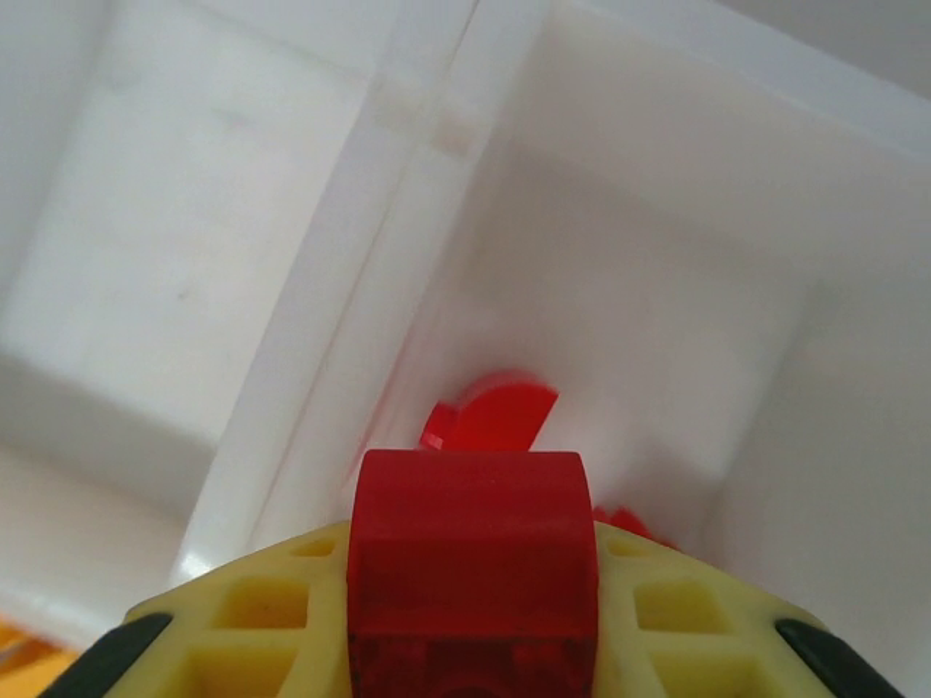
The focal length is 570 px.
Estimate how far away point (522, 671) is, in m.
0.065
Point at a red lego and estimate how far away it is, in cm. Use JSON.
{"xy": [473, 573], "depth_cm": 6.3}
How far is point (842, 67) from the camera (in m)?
0.087
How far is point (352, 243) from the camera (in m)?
0.090
